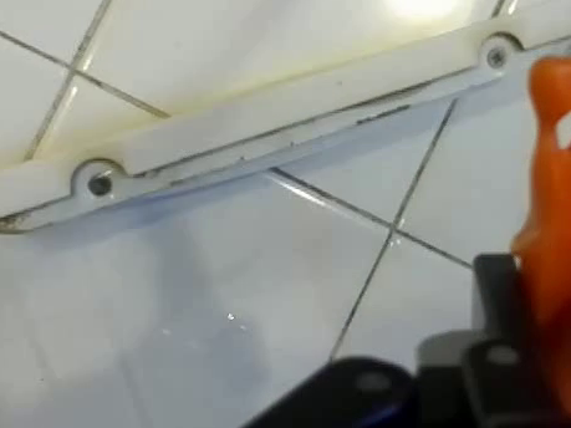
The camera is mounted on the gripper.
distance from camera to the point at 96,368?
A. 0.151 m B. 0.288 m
B.
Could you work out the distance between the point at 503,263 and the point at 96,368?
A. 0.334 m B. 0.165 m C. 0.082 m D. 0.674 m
B.
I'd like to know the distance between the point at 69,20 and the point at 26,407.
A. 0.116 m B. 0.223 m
A.
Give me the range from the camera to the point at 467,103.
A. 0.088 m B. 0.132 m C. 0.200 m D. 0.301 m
D.
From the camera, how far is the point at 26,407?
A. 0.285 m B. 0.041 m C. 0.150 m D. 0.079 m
A.
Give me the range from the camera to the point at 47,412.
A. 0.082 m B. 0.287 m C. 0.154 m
B.
